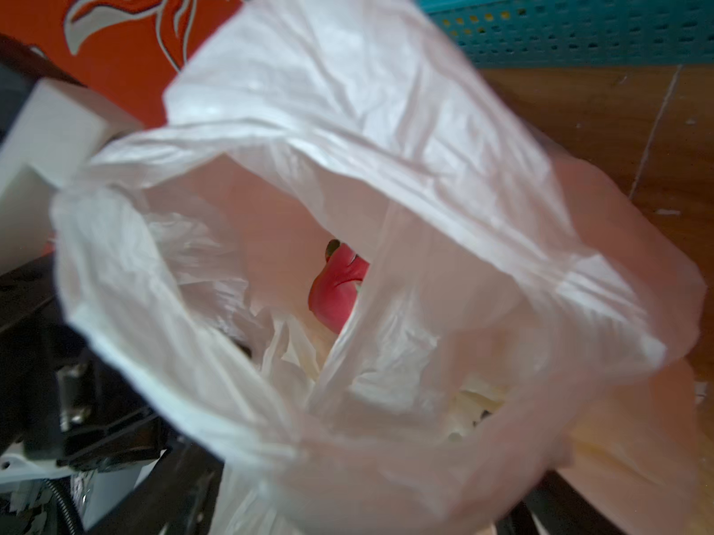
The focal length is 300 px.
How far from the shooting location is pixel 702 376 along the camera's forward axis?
6.24 inches

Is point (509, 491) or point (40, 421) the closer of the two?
point (509, 491)

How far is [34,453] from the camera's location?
0.394 feet

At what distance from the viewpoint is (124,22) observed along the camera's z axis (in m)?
0.425

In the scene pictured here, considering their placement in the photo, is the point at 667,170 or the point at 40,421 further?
the point at 667,170

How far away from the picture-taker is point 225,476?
25.2 centimetres

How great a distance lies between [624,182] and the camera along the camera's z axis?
0.628ft

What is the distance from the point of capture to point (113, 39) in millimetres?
424

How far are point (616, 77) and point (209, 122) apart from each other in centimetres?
26.7

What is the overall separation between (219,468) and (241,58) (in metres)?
0.103

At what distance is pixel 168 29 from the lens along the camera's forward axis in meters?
0.460

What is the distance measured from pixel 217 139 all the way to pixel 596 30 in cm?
22.4

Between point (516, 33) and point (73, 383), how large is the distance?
0.978 ft

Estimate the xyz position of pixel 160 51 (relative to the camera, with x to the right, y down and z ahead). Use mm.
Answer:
(-312, -322, 463)

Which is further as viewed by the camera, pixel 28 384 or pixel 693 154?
pixel 693 154

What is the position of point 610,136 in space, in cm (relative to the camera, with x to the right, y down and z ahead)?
(16.9, -8.2, 20.0)

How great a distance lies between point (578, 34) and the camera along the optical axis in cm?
17.9
